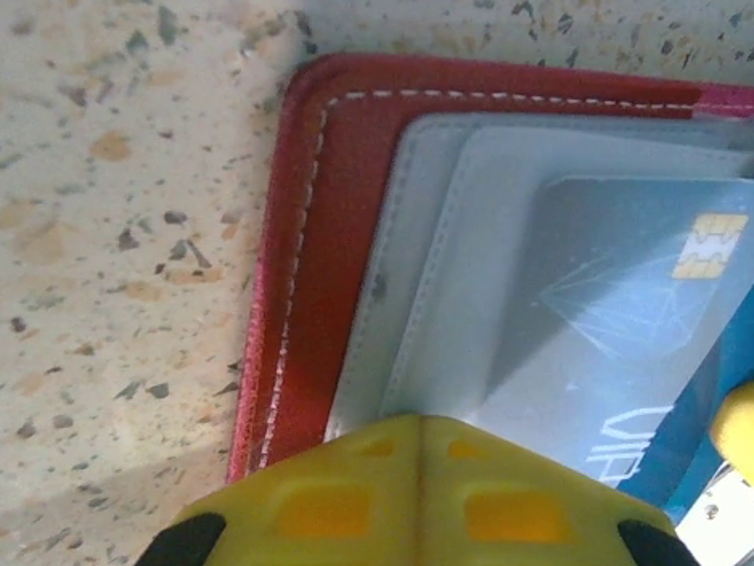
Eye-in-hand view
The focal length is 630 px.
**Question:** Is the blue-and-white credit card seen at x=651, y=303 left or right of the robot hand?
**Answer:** right

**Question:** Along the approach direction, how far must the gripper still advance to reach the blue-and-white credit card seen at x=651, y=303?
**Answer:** 1.3 centimetres

